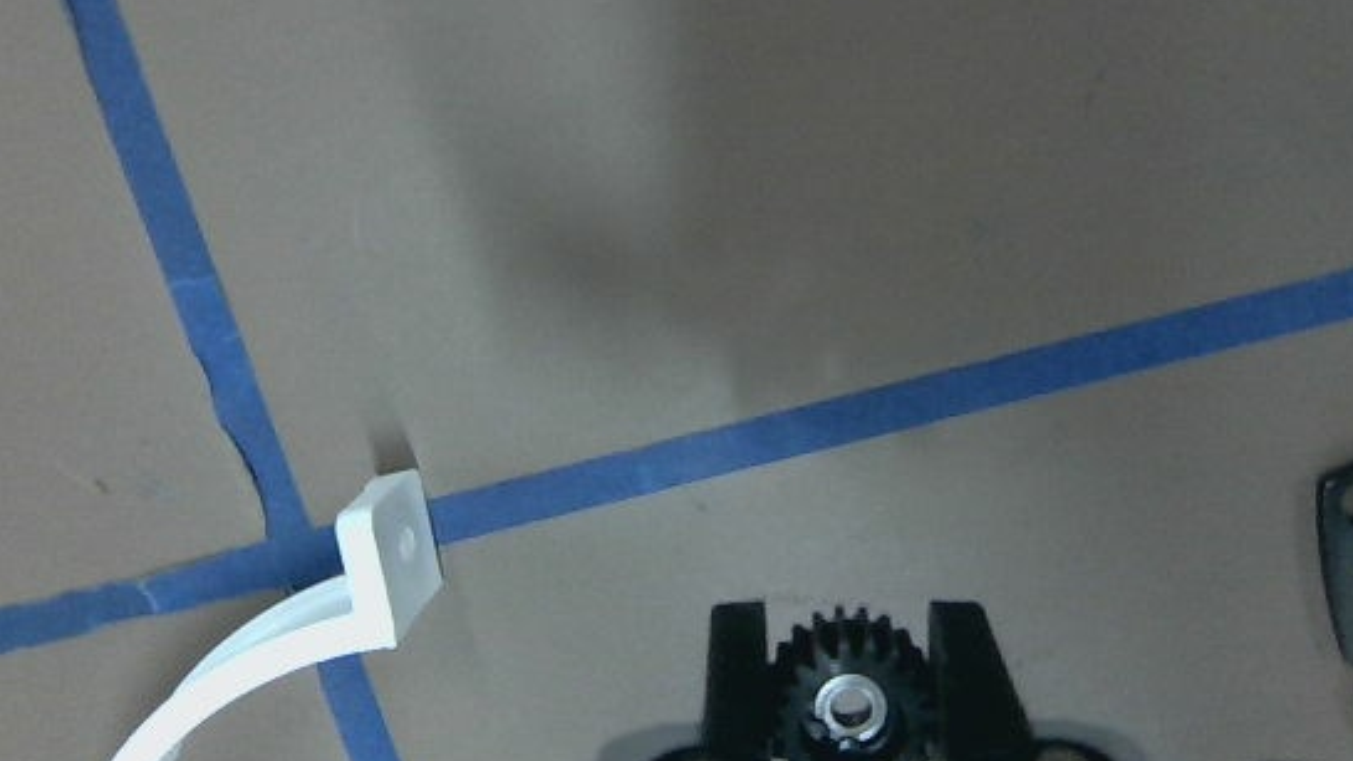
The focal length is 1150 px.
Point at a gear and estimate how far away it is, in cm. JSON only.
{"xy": [853, 727], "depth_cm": 12.4}
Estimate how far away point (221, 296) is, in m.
0.22
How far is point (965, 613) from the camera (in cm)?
15.0
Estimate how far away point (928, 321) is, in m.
0.22
